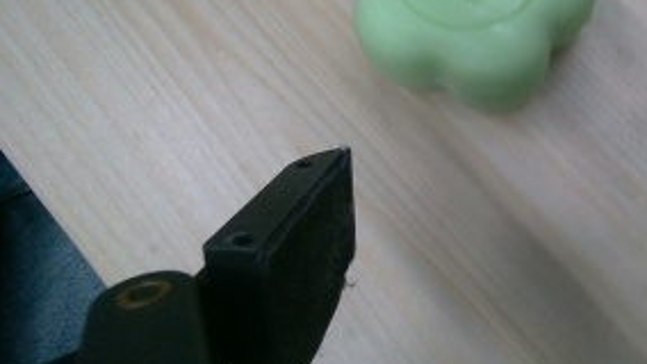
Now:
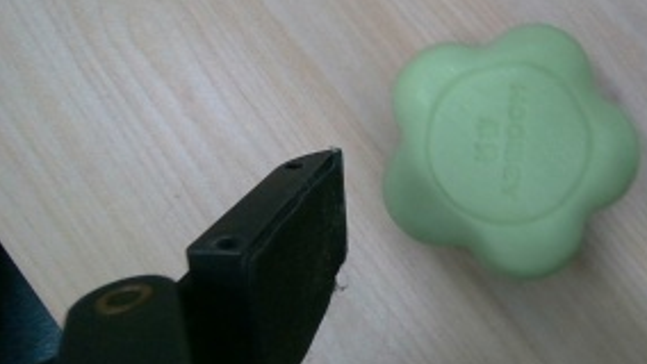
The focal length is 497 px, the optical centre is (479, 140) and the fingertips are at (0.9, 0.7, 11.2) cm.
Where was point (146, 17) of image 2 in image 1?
out of view
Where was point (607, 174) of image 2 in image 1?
out of view
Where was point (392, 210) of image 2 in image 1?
[365, 45]
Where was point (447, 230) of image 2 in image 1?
[416, 45]
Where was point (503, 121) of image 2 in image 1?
out of view
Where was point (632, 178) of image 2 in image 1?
[591, 1]
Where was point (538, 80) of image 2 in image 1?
out of view
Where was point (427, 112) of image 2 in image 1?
out of view
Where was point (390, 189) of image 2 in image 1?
[361, 24]
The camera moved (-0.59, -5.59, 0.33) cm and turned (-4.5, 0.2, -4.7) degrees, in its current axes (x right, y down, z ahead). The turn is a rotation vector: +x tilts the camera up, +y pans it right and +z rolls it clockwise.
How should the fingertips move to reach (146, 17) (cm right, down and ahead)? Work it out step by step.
Match in image 1: out of view, so can't triangulate
Depth by eye ≈ 15.9 cm
Right of the camera ≈ -10.8 cm
Down from the camera ≈ -4.0 cm
From the fingertips = (right, down, depth) − fingertips = (-10.8, -4.0, 15.9) − (0.9, 0.7, 11.2) = (-11.7, -4.7, 4.7) cm
Is that point where the fingertips would close? no
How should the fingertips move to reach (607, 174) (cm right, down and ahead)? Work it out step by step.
Match in image 1: out of view, so can't triangulate
Depth by eye ≈ 11.7 cm
Right of the camera = (x − centre x) × depth / focal length = (607 − 479) × 11.7 / 497 = 3.0 cm
Down from the camera = (y − centre y) × depth / focal length = (174 − 140) × 11.7 / 497 = 0.8 cm
From the fingertips = (right, down, depth) − fingertips = (3.0, 0.8, 11.7) − (0.9, 0.7, 11.2) = (2.1, 0.1, 0.5) cm
Is that point where the fingertips would close? maybe
